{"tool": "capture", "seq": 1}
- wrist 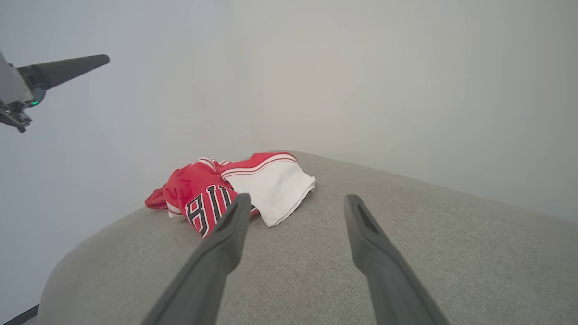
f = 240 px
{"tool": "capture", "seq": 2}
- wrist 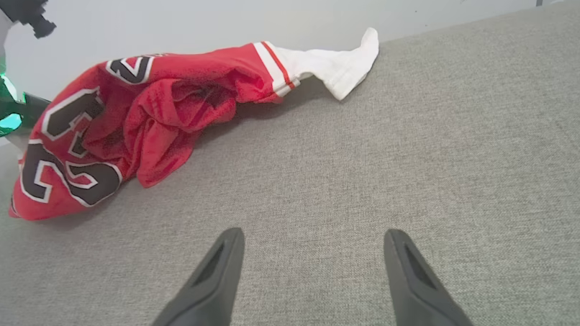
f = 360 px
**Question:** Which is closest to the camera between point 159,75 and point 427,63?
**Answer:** point 159,75

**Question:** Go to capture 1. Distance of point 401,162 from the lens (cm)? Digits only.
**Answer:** 54.1

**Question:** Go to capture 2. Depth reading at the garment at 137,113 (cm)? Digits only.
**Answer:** 25.4

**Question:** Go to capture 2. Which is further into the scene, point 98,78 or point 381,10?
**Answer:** point 381,10

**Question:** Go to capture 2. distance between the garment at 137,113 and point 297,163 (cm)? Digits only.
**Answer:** 11.7

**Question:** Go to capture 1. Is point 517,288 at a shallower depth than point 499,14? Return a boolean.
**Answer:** True

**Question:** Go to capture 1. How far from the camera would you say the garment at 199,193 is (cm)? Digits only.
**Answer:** 33.9

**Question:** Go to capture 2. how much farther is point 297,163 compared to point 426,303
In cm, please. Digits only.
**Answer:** 16.4

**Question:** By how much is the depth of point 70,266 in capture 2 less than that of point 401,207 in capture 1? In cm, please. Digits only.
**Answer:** 6.0

